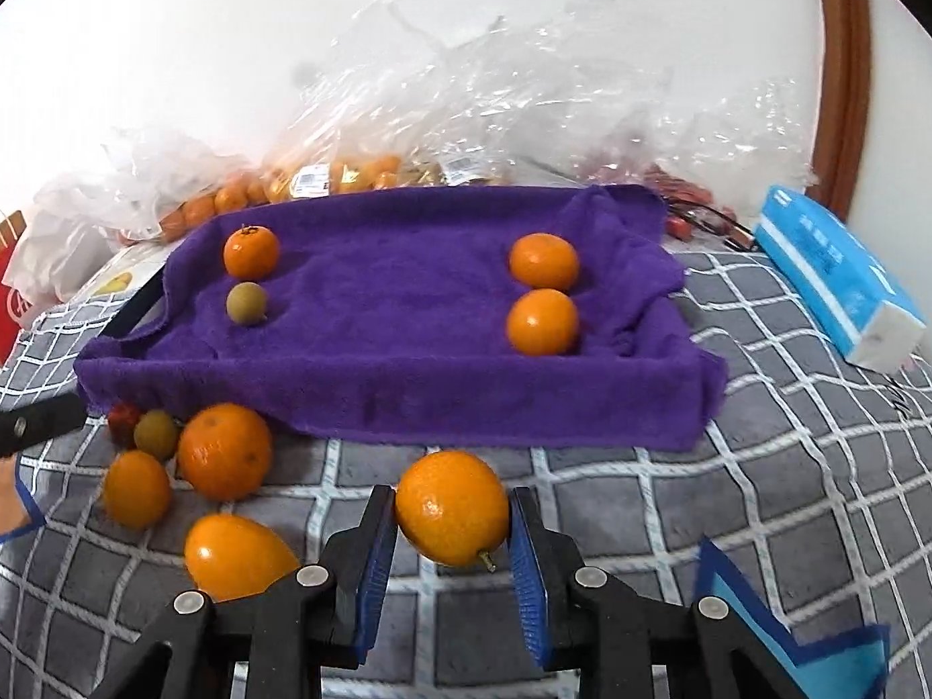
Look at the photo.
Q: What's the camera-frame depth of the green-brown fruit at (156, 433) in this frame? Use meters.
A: 0.158
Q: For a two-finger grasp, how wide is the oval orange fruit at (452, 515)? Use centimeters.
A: 3.0
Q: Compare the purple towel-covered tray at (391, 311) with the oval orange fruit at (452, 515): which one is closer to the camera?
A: oval orange fruit
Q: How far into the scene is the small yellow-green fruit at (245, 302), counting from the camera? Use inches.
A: 8.5
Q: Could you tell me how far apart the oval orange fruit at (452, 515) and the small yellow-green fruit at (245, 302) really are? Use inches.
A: 7.4
